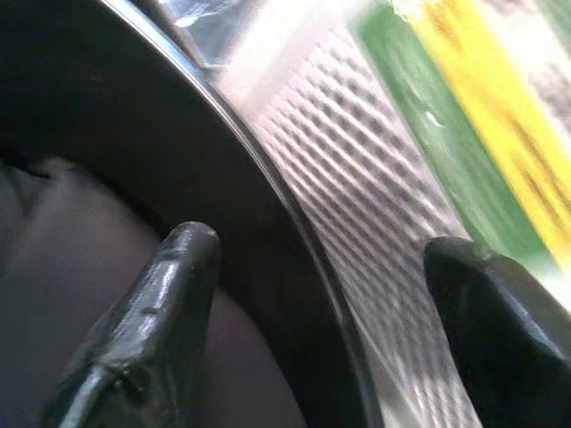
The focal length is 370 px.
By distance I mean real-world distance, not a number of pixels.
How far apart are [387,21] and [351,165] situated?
0.150 feet

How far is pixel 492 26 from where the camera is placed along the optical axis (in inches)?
3.41

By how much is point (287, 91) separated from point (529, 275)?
0.327ft

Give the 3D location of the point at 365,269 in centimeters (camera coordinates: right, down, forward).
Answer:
(3.0, 2.2, 14.4)

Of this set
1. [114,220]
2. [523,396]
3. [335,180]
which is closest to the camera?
[523,396]

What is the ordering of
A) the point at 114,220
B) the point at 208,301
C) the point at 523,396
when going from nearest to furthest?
the point at 523,396
the point at 208,301
the point at 114,220

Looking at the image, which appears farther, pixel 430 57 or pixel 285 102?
pixel 285 102

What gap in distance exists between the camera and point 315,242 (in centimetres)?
15.8

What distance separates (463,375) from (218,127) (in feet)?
0.427

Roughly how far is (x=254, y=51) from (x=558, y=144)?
0.105m

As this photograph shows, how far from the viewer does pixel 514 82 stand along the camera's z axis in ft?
0.288

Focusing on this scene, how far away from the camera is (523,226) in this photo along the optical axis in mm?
96

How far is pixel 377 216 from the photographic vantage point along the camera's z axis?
12.8 cm

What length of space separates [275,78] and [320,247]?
71mm

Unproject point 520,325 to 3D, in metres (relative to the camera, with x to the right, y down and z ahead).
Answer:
(0.040, 0.019, 0.062)

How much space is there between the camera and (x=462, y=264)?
3.24 inches

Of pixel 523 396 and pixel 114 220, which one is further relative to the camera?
pixel 114 220

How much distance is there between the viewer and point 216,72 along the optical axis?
0.515ft

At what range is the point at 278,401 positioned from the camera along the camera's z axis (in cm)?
18.0

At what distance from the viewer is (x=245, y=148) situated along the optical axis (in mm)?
160

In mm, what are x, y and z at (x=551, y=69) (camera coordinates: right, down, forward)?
(61, -33, 84)

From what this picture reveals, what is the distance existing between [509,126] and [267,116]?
88 mm
